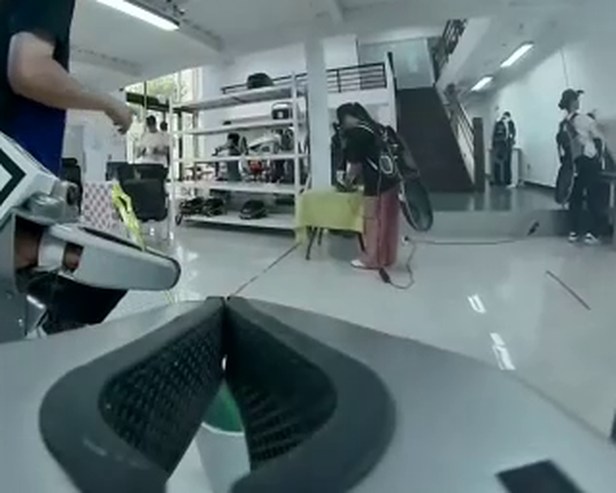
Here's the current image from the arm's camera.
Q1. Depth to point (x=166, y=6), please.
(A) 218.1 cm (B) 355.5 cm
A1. (A)

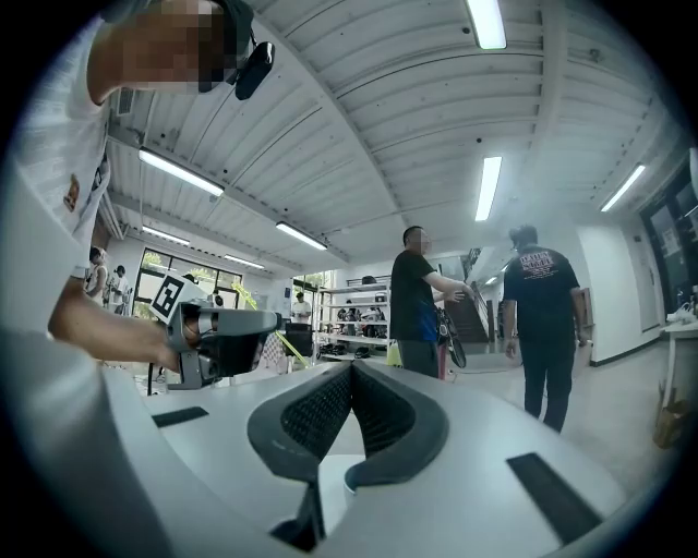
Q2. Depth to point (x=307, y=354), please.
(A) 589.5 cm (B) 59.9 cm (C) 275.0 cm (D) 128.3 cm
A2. (C)

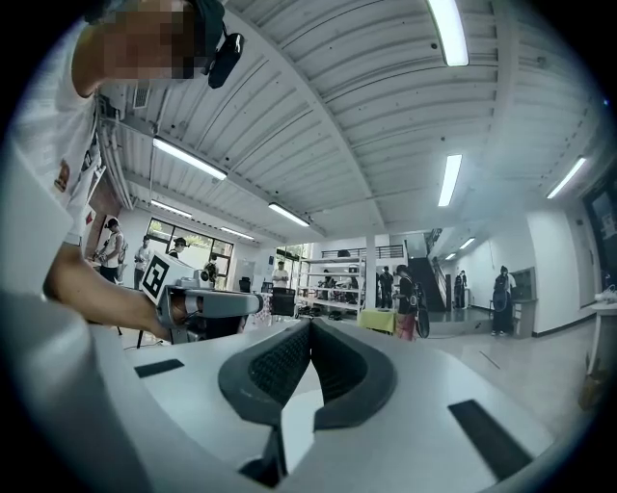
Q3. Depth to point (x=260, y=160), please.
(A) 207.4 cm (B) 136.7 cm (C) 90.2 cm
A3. (A)

